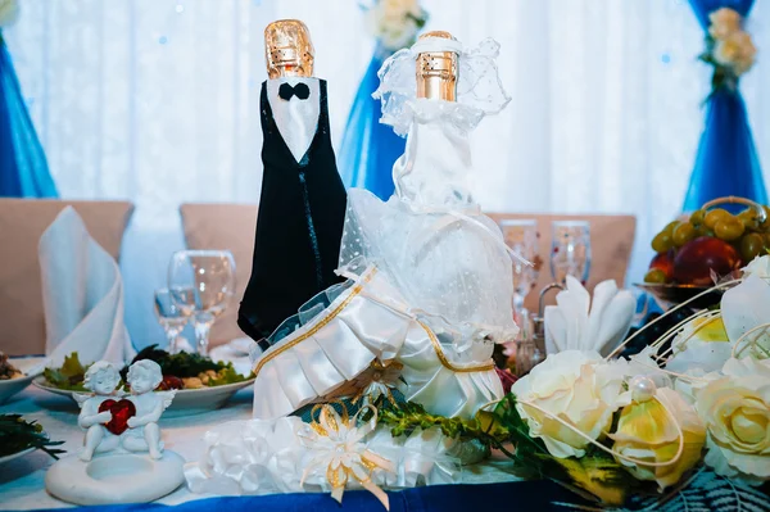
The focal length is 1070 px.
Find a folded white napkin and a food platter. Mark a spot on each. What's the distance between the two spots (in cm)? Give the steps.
Folded white napkin: at (81, 295), depth ≈ 156.9 cm
Food platter: at (181, 397), depth ≈ 114.8 cm
Difference in the image plane ≈ 24.5 cm
Depth difference = 156.9 - 114.8 = 42.1 cm
Distance = √(difference in the image plane² + depth difference²) = √(24.5² + 42.1²) = 48.7 cm
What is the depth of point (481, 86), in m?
1.122
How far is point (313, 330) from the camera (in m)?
1.026
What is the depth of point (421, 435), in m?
0.992
